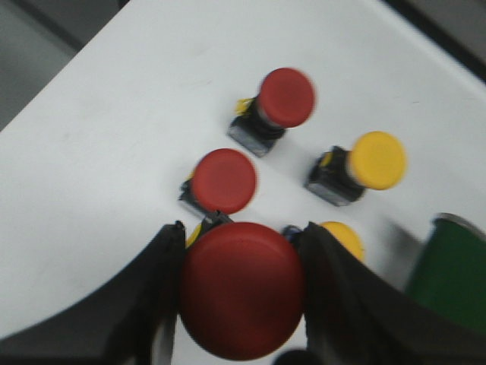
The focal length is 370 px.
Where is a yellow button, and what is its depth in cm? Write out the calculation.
Position in the image: (377, 161)
Edges: (353, 148), (403, 173)
Apparent size = √((403 − 353)² + (173 − 148)²) = 56 px
True size ≈ 3.6 cm
Depth = focal length × true size ÷ apparent size = 370 × 3.6 ÷ 56 = 23.8 cm
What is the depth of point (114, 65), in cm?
28.5
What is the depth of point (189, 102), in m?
0.293
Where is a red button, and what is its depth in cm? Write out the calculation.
Position in the image: (241, 280)
Edges: (180, 291), (304, 291)
Apparent size = 304 − 180 = 124 px
True size ≈ 3.5 cm
Depth = focal length × true size ÷ apparent size = 370 × 3.5 ÷ 124 = 10.4 cm
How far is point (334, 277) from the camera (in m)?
0.084
